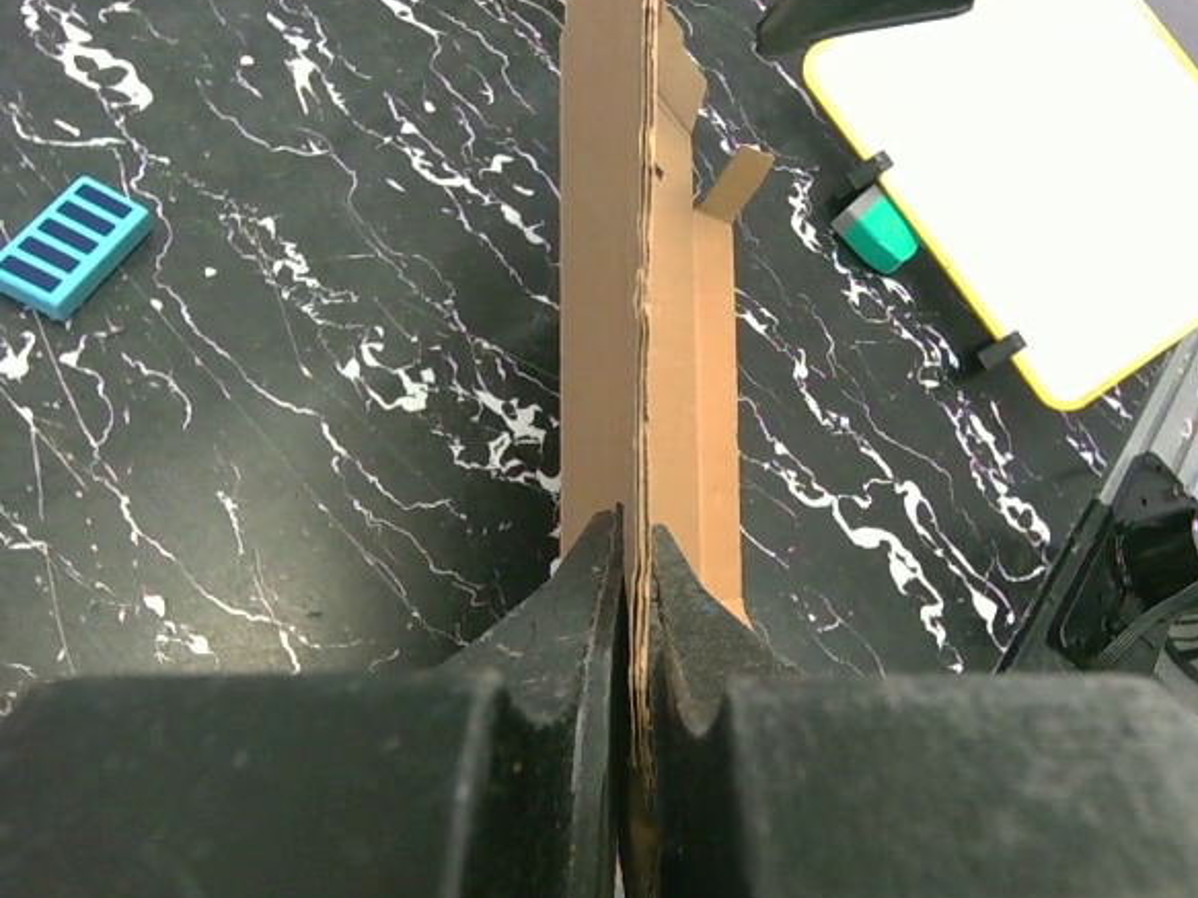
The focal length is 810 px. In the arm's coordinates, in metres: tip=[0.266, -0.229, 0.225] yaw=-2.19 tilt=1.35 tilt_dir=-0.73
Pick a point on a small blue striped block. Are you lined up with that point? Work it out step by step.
Small blue striped block: pixel (62, 257)
Going straight down, the gripper lands at: (410, 693)
Gap right in the picture ≈ -0.160 m
Gap up in the picture ≈ 0.152 m
Picture right, in the arm's axes = (cos(yaw), sin(yaw)) = (cos(-2.19), sin(-2.19)) = (-0.580, -0.814)
Picture up, in the arm's axes = (-sin(yaw), cos(yaw)) = (0.814, -0.580)
Move = gap right * picture right + gap up * picture up = -0.160 * (-0.580, -0.814) + 0.152 * (0.814, -0.580) = (0.217, 0.042) m
Target = tip + move = (0.266, -0.229) + (0.217, 0.042) = (0.483, -0.187) m
Distance to move = sqrt(0.217^2 + 0.042^2) = 0.221 m
Lined up (within 0.02 m)? 0.221 >= 0.02, so no
